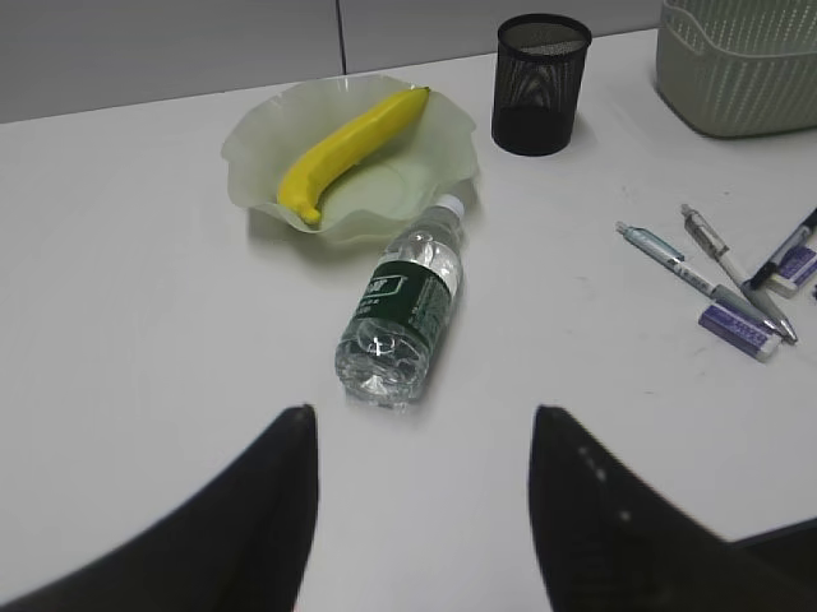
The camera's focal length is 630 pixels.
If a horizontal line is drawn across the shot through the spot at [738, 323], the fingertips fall below it.
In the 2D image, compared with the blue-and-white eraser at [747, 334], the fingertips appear lower.
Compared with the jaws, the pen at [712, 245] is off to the right.
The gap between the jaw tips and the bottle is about 27 cm.
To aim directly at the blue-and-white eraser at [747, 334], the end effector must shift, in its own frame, down.
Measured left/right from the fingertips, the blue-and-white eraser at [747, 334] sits 23 cm to the right.
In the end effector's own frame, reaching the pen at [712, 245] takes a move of 23 cm to the right, 7 cm down and 37 cm forward.
